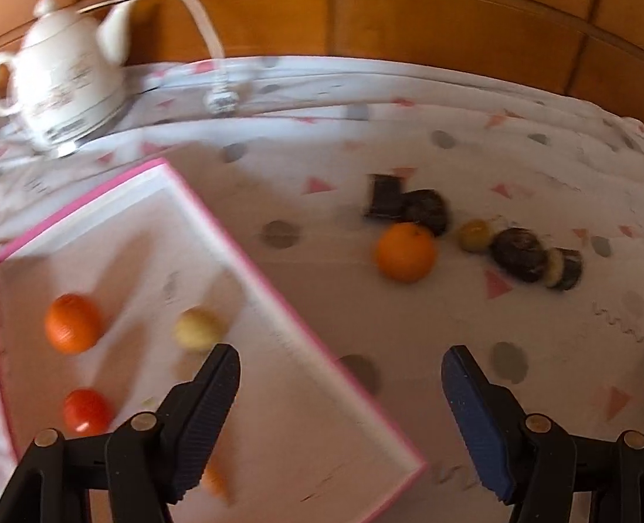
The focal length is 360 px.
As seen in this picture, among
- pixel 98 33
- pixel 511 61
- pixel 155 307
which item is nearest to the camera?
pixel 155 307

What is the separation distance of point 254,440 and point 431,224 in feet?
0.621

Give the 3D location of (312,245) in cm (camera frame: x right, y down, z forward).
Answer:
(-0.6, -1.1, 25.7)

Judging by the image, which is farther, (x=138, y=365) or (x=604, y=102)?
(x=604, y=102)

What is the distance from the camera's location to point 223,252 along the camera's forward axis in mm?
230

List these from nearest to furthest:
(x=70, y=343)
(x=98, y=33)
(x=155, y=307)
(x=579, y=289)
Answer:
(x=70, y=343)
(x=155, y=307)
(x=579, y=289)
(x=98, y=33)

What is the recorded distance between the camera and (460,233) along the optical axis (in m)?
0.261

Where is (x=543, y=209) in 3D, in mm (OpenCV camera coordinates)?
(217, -51, 303)

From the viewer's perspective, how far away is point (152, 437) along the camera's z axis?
0.066 m

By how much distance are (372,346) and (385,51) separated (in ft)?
1.324

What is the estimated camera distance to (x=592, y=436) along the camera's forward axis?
0.162 m

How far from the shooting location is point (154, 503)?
48mm

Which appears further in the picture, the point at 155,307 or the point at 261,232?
the point at 261,232

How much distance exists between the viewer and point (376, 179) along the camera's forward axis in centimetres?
26.1

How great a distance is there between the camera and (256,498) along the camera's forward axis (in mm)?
149

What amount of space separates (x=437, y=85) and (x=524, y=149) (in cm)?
14.2

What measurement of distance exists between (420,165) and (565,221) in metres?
0.158

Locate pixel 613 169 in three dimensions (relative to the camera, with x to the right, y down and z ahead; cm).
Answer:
(37.9, -11.9, 34.4)

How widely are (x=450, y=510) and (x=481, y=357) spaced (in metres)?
0.097

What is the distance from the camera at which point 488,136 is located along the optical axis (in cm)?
35.7

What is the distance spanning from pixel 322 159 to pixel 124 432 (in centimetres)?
29.2

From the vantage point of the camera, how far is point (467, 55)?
0.419 metres

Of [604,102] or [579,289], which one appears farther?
[604,102]
